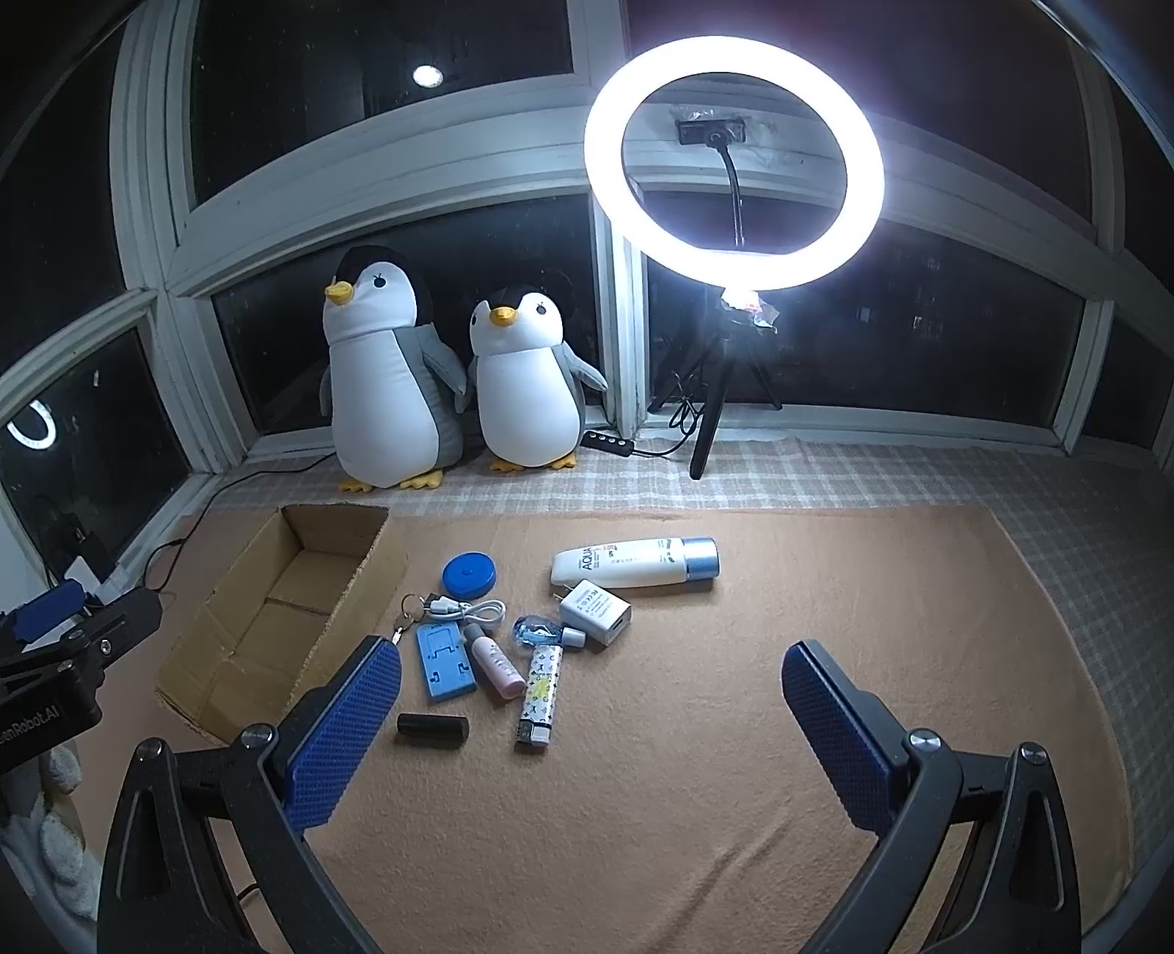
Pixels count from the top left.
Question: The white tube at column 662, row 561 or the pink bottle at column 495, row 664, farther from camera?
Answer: It would be the white tube.

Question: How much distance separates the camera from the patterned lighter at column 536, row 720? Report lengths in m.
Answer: It's 0.287 m away.

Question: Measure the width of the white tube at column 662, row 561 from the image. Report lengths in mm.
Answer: I'd estimate 39 mm.

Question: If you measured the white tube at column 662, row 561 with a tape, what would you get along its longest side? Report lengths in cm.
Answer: About 14.2 cm, I think.

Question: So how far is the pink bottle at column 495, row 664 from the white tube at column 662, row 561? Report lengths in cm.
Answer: Around 15.9 cm, point to point.

